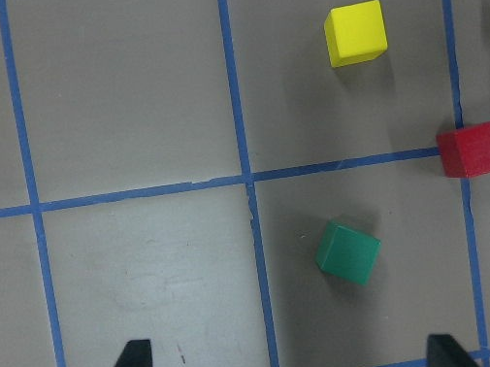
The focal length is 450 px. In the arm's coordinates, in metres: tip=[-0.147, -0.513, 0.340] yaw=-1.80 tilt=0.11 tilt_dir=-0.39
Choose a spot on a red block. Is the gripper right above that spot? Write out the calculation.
Red block: at (475, 150)
Where the gripper would land: (260, 234)
Offset right in the image ≈ 0.216 m
Offset up in the image ≈ 0.086 m
Image right, in the arm's axes = (cos(yaw), sin(yaw)) = (cos(-1.80), sin(-1.80)) = (-0.227, -0.974)
Image up, in the arm's axes = (-sin(yaw), cos(yaw)) = (0.974, -0.227)
Move = offset right × image right + offset up × image up = 0.216 × (-0.227, -0.974) + 0.086 × (0.974, -0.227) = (0.035, -0.230) m
Goal = tip + move = (-0.147, -0.513) + (0.035, -0.230) = (-0.112, -0.743) m
Distance to move = √(0.035² + (-0.230)²) = 0.233 m
Lined up (within 0.02 m)? 0.233 ≥ 0.02, so no
